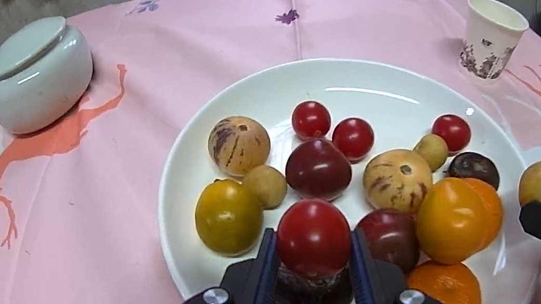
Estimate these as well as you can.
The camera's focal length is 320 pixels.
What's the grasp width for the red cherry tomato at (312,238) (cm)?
Best guess: 2.5 centimeters.
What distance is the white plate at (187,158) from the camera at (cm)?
Close to 20.1 centimeters.
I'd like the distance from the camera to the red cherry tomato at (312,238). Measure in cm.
10.5 centimeters from the camera.
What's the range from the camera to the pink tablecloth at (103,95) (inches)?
The camera is 11.0 inches from the pink tablecloth at (103,95).
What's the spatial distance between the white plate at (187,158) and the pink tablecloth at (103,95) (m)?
Just about 0.167 meters.
